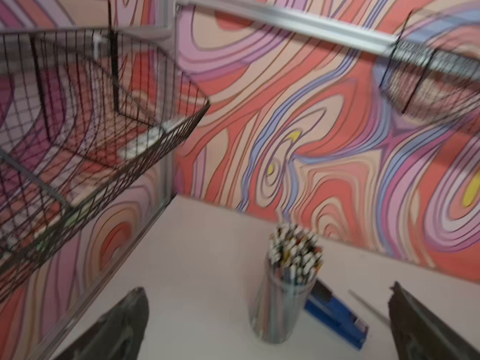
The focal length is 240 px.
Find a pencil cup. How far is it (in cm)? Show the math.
Location: (282, 298)
Endpoints: (256, 297), (299, 313)
Size in the image = √((299 - 256)² + (313 - 297)²) = 46 px
Actual size ≈ 7.4 cm
Distance = focal length · actual size / size in the image = 240 · 7.4 / 46 = 38.6 cm
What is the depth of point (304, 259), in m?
0.336
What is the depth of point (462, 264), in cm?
65.7
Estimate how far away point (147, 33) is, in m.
0.419
